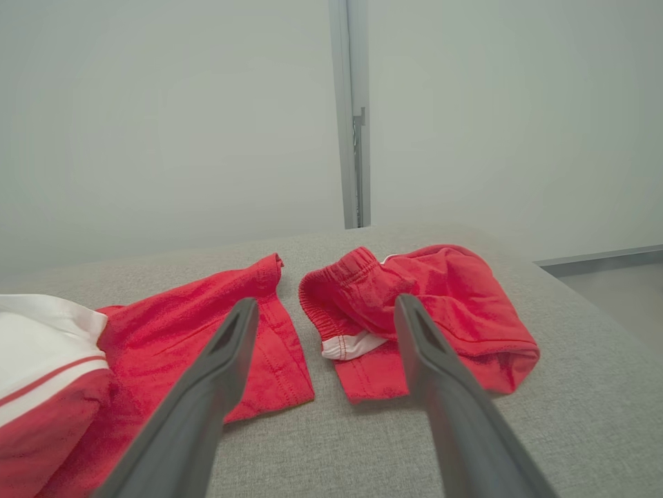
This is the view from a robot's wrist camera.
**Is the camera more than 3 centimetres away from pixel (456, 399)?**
Yes

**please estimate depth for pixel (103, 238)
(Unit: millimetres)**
767 millimetres, roughly.

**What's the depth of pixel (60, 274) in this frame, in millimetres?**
Depth: 440 millimetres.

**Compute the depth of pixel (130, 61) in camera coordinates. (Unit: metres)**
That's 0.645 metres.

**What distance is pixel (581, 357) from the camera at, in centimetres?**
Maybe 26.1 centimetres.

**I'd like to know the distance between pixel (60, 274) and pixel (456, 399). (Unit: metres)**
About 0.540 metres.

